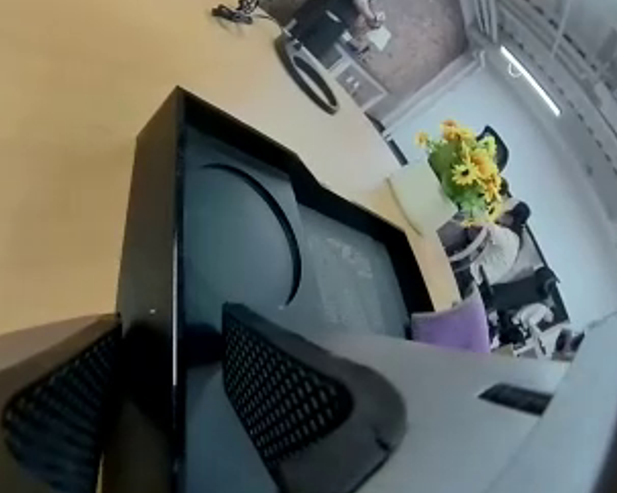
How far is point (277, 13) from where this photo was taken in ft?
7.64

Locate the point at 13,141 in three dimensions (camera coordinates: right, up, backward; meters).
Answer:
(-0.133, 0.042, -0.093)

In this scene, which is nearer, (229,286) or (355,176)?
(229,286)

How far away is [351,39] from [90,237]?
2991 mm

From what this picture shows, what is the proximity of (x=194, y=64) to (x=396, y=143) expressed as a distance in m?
5.17

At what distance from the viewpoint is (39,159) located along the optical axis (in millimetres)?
103

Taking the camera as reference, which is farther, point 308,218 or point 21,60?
point 308,218

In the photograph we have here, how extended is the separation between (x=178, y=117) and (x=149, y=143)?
24 mm

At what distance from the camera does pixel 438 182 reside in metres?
0.55

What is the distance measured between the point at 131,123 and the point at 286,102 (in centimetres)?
28.2

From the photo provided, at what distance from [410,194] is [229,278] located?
1.601 feet

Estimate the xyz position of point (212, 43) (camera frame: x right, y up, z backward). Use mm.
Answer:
(-102, 247, -314)

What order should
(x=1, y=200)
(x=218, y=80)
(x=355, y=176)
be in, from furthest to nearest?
1. (x=355, y=176)
2. (x=218, y=80)
3. (x=1, y=200)

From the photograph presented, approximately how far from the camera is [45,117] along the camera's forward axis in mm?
110

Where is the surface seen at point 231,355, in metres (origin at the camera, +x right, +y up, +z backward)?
(-0.027, -0.043, -0.122)

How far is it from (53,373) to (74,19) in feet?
0.82

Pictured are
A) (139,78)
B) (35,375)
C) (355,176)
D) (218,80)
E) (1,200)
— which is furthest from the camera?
(355,176)

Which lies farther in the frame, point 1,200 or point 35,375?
point 1,200

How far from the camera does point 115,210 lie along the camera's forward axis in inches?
5.20

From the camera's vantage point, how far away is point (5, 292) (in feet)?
0.27

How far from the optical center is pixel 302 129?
0.40 meters

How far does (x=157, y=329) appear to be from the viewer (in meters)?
0.11

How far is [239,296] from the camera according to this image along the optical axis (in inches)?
5.86
